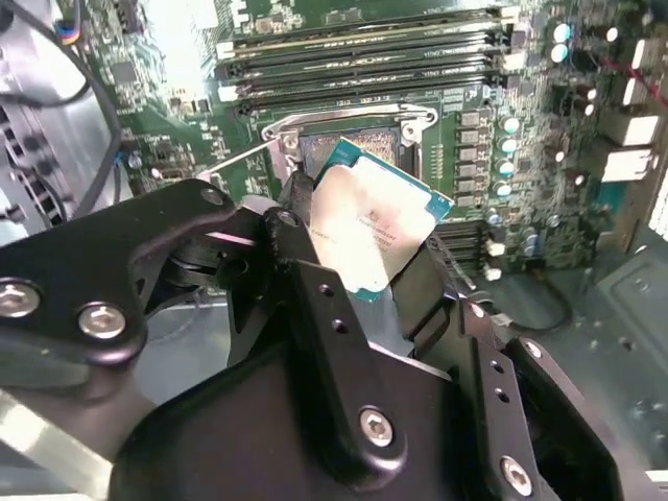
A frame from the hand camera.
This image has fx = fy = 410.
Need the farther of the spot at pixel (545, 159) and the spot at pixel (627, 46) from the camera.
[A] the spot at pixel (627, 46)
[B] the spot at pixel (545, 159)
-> B
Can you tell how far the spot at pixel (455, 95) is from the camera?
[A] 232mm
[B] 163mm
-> A
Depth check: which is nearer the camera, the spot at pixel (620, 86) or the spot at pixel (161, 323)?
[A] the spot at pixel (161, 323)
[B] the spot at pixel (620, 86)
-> B
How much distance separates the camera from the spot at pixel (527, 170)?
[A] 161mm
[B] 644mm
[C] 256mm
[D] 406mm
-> C
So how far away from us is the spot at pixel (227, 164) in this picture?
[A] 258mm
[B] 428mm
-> A
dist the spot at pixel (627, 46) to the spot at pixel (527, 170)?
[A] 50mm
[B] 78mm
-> B
